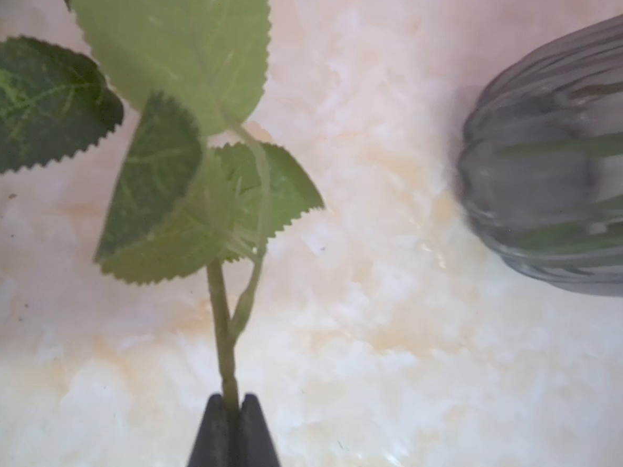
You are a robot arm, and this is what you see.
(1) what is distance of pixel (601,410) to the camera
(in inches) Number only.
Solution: 8.8
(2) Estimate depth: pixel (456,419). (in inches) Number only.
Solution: 7.4
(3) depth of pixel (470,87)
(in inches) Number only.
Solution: 7.6
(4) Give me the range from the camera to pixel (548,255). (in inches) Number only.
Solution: 6.5
